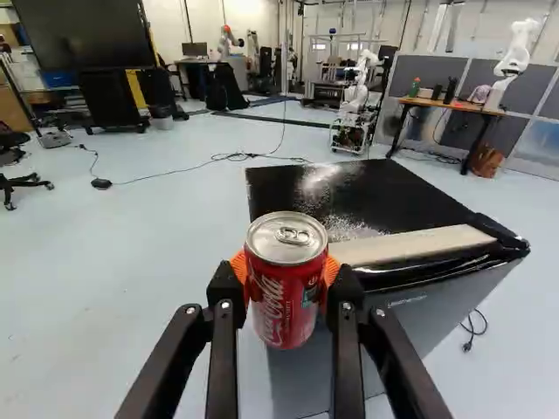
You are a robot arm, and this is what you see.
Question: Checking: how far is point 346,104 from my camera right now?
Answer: 2.74 m.

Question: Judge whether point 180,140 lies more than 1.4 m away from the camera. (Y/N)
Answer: Y.

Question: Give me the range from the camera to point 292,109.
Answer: 5.33 m.

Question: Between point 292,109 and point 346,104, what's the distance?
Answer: 2.98 m.

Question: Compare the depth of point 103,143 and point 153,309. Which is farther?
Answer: Point 103,143.

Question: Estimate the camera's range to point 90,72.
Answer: 2.77 m.

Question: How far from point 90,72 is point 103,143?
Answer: 0.96 m.

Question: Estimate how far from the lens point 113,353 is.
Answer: 0.91 m.

